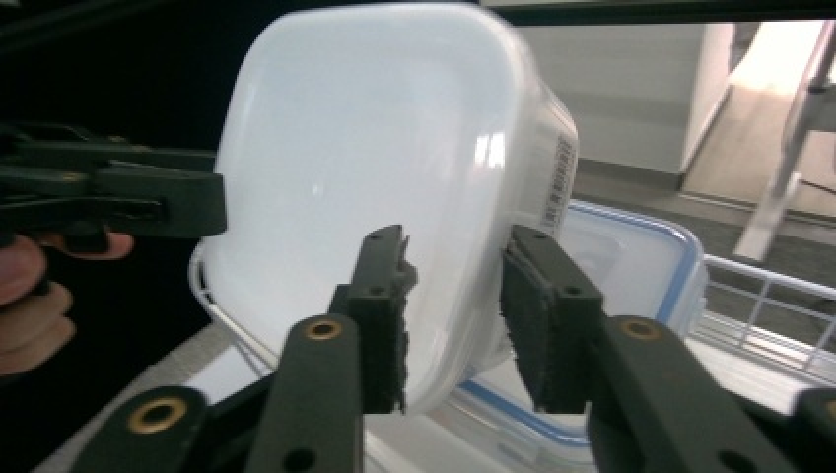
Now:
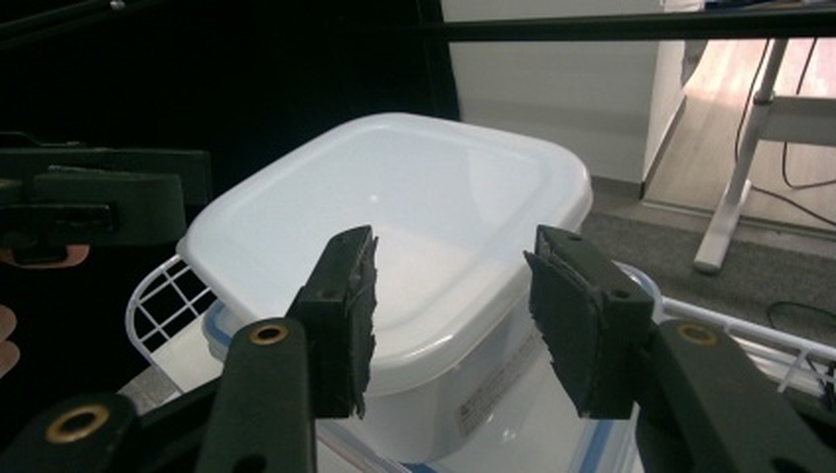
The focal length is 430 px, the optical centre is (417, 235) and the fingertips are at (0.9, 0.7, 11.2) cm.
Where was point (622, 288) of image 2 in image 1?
[673, 174]
